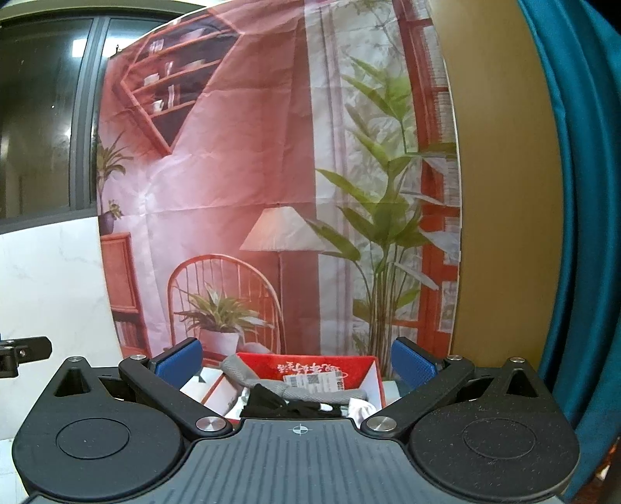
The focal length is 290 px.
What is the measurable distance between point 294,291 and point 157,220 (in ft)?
1.707

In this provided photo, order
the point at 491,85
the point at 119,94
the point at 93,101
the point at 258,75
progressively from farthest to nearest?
the point at 93,101, the point at 119,94, the point at 258,75, the point at 491,85

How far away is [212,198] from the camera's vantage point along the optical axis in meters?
0.831

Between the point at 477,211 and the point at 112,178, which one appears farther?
the point at 112,178

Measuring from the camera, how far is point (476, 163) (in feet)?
2.005

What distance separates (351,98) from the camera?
68.0 cm

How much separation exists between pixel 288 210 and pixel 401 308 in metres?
0.411

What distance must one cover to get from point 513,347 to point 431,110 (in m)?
0.684

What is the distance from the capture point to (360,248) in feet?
2.506

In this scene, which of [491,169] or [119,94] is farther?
[119,94]

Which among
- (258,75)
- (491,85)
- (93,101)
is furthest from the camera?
(93,101)

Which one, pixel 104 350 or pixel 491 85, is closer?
pixel 491 85

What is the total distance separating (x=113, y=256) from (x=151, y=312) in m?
0.271

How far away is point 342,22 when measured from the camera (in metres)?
0.624

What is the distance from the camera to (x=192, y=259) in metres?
0.890

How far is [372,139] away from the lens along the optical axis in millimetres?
695

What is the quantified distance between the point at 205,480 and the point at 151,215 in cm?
100.3

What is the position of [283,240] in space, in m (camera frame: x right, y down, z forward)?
(-0.034, -0.081, 0.808)

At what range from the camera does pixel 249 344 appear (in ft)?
2.972

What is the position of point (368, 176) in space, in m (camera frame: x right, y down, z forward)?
(0.188, -0.243, 0.719)

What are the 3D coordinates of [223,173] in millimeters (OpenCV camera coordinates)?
(-214, -283, 807)

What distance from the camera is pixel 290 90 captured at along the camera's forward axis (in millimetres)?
711

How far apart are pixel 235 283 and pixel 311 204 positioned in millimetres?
330
